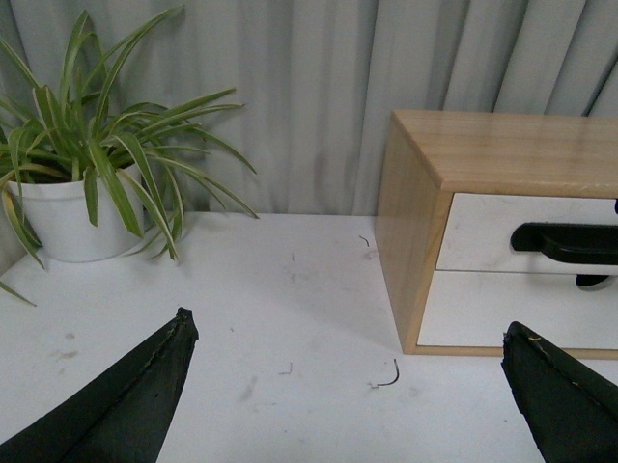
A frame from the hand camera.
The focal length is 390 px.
Say the depth of the drawer at (483, 226).
Options: 87.2 cm | 54.2 cm | 20.9 cm | 33.7 cm
Answer: 33.7 cm
Figure out whether the potted plant at (69, 218) or pixel (356, 199) is nearer the camera.
Options: pixel (356, 199) | the potted plant at (69, 218)
Answer: the potted plant at (69, 218)
Does pixel (407, 41) appear closer to the camera than pixel (281, 365) in this picture?
Options: No | Yes
Answer: No
what is distance of pixel (54, 148) to the camera
Options: 50.5 cm | 23.9 cm | 11.3 cm | 106.7 cm
Answer: 50.5 cm
Pixel (366, 279): less than 20 cm from camera?
Options: Yes | No
Answer: No
what is distance between pixel (54, 148) and pixel (444, 108)
Options: 166.5 cm | 95.9 cm | 55.2 cm | 31.8 cm
Answer: 55.2 cm
Which is the far one, pixel (384, 304) or pixel (444, 108)?
Options: pixel (444, 108) | pixel (384, 304)
Answer: pixel (444, 108)
